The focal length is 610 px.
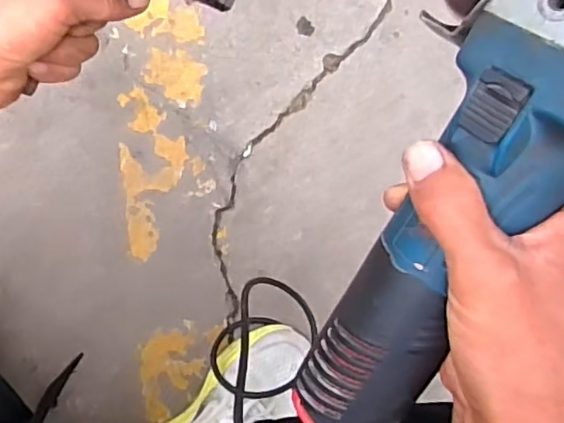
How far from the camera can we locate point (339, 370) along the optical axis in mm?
292

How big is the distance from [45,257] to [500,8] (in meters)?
0.567

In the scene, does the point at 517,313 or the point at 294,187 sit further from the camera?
the point at 294,187

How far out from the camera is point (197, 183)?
2.237 feet

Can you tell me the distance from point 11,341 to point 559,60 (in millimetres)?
623

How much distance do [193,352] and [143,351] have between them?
0.057 meters

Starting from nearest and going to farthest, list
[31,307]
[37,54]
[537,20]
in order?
[537,20]
[37,54]
[31,307]

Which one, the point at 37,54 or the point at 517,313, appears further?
the point at 37,54

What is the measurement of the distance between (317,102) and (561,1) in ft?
1.612

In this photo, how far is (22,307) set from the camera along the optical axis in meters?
0.659

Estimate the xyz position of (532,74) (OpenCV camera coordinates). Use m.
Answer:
(0.088, -0.049, 0.220)

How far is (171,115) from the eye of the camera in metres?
0.673

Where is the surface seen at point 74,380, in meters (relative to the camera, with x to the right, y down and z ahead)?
(-0.231, 0.188, 0.667)

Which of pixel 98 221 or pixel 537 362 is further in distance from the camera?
pixel 98 221

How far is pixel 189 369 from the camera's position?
2.263 feet

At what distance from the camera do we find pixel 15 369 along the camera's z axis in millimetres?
657

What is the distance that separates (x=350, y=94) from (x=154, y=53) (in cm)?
22.6

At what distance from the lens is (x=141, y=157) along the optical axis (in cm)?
67.2

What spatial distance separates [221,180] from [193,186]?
31 mm

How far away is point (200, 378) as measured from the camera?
690mm

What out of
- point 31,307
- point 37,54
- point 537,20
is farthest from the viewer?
point 31,307

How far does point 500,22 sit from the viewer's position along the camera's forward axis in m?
0.230

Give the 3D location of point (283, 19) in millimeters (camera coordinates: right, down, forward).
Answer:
(1, -217, 682)
